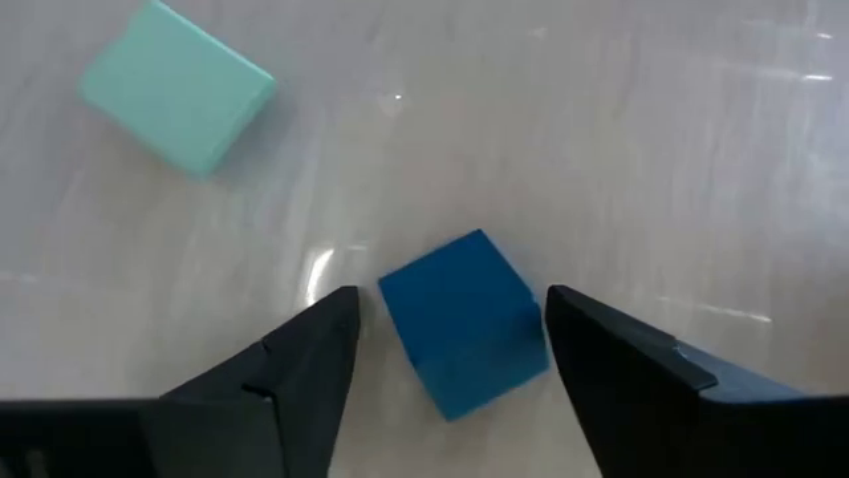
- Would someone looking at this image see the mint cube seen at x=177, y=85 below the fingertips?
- No.
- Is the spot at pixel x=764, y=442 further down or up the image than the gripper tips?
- In the image, the spot at pixel x=764, y=442 appears further down.
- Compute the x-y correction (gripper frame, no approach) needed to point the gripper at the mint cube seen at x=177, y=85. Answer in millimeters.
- You'd move 67 millimeters left and 53 millimeters up.
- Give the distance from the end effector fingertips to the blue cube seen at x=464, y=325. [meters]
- 0.009 meters in a straight line.
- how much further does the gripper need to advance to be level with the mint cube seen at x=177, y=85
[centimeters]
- That'd be 0.8 centimeters.
